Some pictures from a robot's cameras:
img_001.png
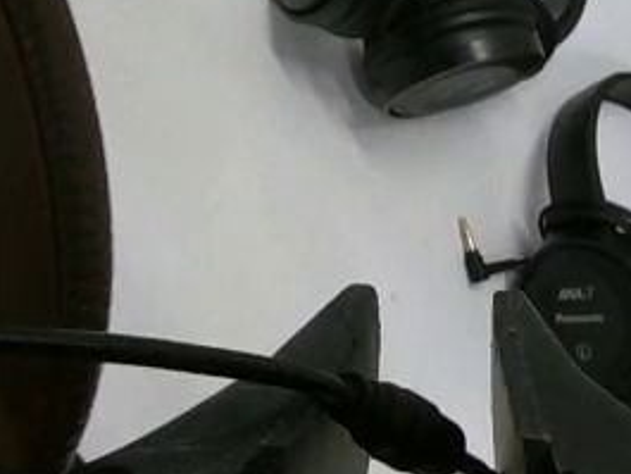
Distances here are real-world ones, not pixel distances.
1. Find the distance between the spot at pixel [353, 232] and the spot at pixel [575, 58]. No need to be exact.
It comes to 0.16 m.
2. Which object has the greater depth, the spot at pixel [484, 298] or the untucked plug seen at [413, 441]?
The spot at pixel [484, 298], I'd say.
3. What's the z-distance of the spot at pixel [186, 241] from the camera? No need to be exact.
Its depth is about 0.33 m.
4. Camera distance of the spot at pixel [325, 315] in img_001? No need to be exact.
Maybe 0.13 m.
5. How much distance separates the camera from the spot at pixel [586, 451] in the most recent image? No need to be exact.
About 0.08 m.
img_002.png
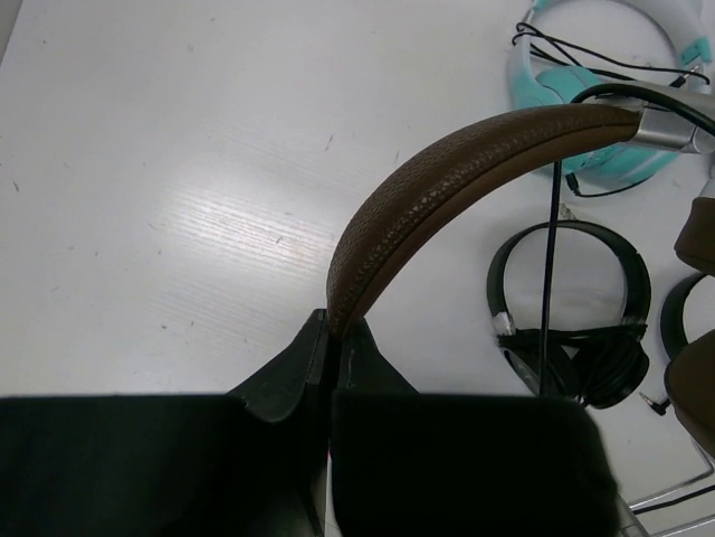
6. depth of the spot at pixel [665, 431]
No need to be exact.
0.43 m from the camera.
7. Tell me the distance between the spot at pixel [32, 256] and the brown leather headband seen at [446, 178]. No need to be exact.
Looks like 0.43 m.
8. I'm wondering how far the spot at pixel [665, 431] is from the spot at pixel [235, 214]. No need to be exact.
Just about 0.47 m.
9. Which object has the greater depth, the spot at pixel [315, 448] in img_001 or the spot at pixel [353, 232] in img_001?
That would be the spot at pixel [353, 232] in img_001.
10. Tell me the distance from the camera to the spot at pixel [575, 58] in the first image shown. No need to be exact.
0.44 m.
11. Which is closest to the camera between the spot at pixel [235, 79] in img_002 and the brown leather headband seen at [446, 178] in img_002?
the brown leather headband seen at [446, 178] in img_002
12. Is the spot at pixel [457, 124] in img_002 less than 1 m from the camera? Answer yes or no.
yes
